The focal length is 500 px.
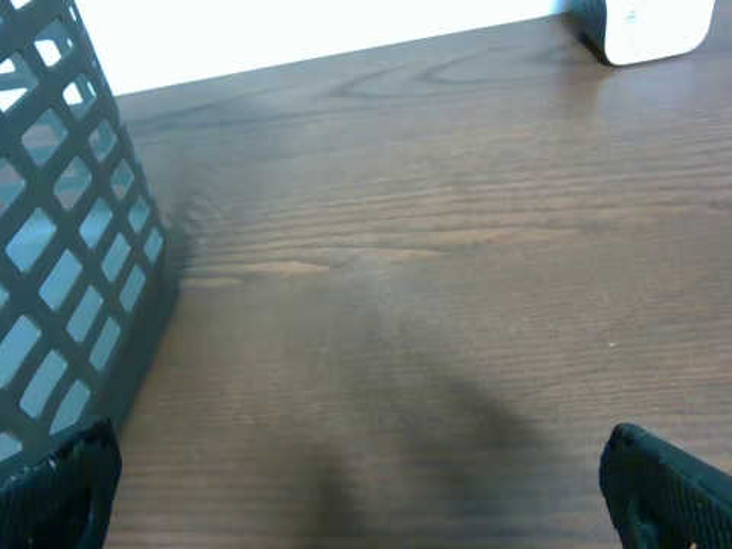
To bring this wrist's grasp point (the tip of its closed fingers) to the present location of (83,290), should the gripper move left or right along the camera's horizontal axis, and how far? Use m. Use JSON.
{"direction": "left", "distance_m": 0.123}

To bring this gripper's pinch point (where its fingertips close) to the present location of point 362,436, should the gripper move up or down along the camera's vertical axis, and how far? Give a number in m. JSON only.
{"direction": "down", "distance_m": 0.044}

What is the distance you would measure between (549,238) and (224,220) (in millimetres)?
232

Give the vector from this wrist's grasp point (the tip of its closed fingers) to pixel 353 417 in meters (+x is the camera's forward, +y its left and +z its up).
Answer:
(0.151, 0.004, -0.037)

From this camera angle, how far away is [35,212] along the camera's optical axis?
0.198m

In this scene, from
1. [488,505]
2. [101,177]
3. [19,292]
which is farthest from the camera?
[101,177]

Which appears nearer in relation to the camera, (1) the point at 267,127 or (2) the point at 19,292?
(2) the point at 19,292

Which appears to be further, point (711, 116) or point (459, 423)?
point (711, 116)

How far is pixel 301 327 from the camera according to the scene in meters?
0.291

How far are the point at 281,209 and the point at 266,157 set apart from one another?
0.081 metres

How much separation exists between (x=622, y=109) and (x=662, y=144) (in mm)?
55

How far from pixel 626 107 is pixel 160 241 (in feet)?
1.201

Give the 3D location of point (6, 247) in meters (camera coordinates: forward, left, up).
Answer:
(0.179, 0.133, 0.010)

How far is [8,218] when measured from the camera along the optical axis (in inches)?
6.91

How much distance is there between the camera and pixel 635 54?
0.435 metres

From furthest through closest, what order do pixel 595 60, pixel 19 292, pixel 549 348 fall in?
pixel 595 60
pixel 549 348
pixel 19 292

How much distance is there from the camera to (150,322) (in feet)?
0.937

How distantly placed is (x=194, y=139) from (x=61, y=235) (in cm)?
29.5

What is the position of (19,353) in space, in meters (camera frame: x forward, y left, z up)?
(0.187, 0.134, -0.030)

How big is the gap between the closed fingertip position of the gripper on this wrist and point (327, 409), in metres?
0.160

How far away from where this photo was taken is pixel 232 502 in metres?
0.225

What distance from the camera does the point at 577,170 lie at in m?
0.353

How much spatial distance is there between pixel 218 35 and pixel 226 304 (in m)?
0.373

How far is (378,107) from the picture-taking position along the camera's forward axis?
46.0cm

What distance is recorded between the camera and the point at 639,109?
0.394 metres

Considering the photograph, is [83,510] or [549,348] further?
[549,348]

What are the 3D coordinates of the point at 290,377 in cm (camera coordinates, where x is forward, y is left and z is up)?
(26.7, 4.1, -5.6)
